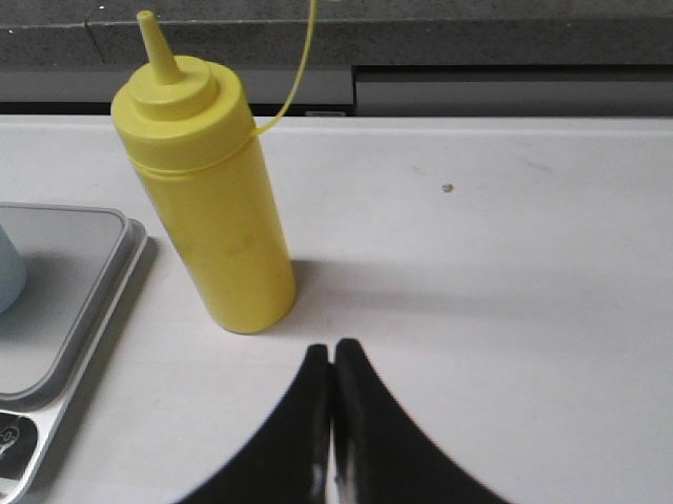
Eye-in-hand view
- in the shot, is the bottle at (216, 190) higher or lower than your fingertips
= higher
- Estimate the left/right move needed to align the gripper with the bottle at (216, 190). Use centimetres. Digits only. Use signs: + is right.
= -5.9
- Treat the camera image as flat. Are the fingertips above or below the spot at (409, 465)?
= above
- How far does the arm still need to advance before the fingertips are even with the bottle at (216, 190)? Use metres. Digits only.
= 0.137
